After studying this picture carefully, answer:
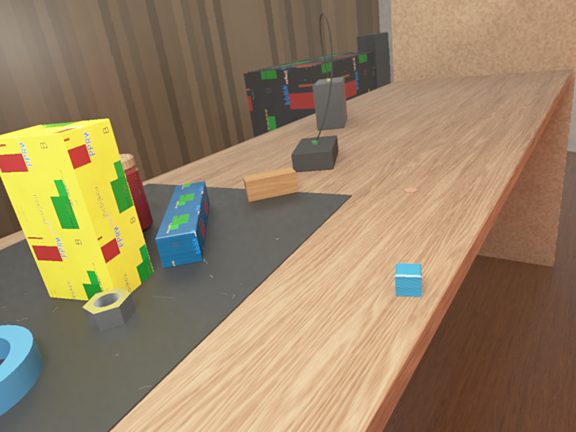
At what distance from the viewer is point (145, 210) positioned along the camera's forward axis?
1.984ft

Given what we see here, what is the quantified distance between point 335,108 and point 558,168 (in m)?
1.101

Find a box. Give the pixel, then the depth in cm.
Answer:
(184,226), 50.4 cm

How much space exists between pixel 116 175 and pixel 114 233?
0.060 m

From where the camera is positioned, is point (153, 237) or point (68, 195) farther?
point (153, 237)

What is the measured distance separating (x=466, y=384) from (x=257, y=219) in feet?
3.430

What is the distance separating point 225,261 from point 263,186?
0.204 m

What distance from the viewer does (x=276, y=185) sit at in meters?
0.671

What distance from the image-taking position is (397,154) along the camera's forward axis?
81.2 cm

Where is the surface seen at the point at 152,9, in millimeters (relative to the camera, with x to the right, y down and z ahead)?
(-1046, -1589, 3260)

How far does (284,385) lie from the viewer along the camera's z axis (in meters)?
0.305

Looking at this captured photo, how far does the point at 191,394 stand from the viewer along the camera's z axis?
0.309 metres

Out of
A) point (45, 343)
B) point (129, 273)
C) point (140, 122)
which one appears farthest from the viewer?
point (140, 122)

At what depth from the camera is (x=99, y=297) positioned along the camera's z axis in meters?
0.414

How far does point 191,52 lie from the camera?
3492 millimetres

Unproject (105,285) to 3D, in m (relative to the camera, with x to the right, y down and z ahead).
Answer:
(-0.186, 0.071, 0.432)

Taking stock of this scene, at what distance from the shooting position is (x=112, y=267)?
16.85 inches

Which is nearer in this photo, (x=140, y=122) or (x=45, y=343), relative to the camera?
(x=45, y=343)
